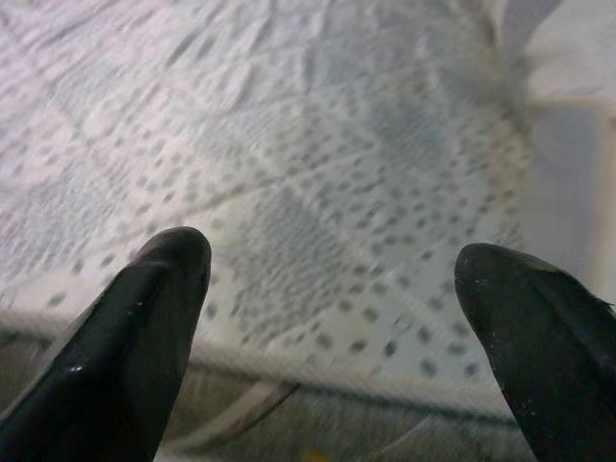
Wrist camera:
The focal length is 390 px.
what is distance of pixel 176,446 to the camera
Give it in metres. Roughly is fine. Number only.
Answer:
0.20
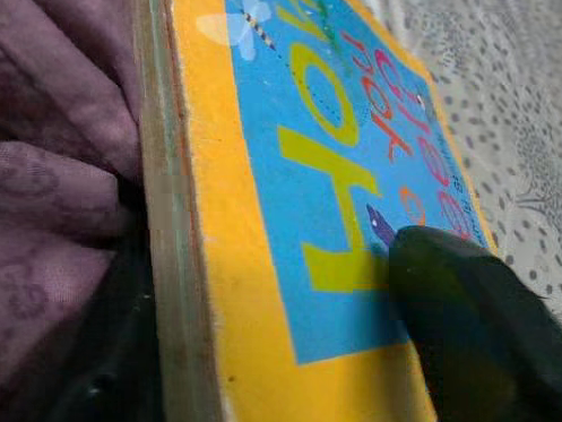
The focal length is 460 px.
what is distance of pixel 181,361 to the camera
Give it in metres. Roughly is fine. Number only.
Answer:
0.07
